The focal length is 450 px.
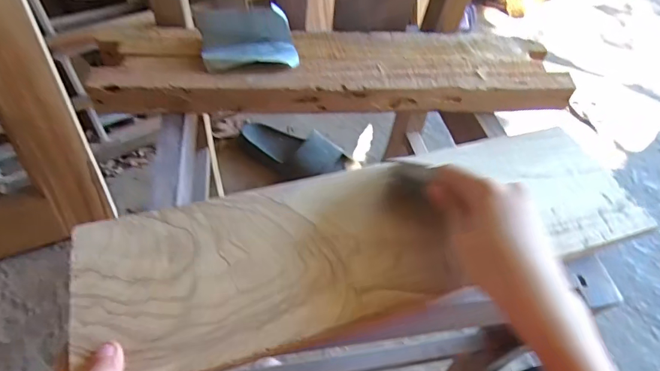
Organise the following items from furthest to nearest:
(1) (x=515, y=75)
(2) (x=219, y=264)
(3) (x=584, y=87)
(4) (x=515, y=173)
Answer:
(3) (x=584, y=87) → (1) (x=515, y=75) → (4) (x=515, y=173) → (2) (x=219, y=264)

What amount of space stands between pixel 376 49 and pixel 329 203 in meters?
0.199

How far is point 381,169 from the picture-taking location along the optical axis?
37.5 centimetres

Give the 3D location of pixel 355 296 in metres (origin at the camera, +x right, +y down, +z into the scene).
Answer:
(0.018, 0.079, 0.322)

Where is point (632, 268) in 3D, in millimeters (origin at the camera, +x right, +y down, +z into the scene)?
(602, 165, 899)

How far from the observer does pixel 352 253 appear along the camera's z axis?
34.4cm

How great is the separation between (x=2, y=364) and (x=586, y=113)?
133.7 cm

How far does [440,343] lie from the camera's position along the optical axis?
1.535 ft

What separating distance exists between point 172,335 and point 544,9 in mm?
1596

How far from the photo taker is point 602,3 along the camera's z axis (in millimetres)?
1533

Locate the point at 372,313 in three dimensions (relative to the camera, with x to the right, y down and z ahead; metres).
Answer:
(0.030, 0.090, 0.318)

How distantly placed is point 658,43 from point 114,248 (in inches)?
67.71

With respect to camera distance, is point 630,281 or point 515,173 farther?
point 630,281

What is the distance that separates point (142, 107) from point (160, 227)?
152 millimetres

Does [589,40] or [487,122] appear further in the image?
[589,40]

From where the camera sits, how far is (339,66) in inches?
17.83

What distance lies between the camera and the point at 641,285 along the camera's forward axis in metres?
0.879

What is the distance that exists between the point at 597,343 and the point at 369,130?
0.822 metres

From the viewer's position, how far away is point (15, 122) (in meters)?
0.681

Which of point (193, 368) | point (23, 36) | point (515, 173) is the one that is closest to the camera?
point (193, 368)

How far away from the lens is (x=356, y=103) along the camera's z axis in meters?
0.449

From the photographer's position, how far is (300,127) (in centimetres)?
105.7

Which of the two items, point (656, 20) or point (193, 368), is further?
point (656, 20)
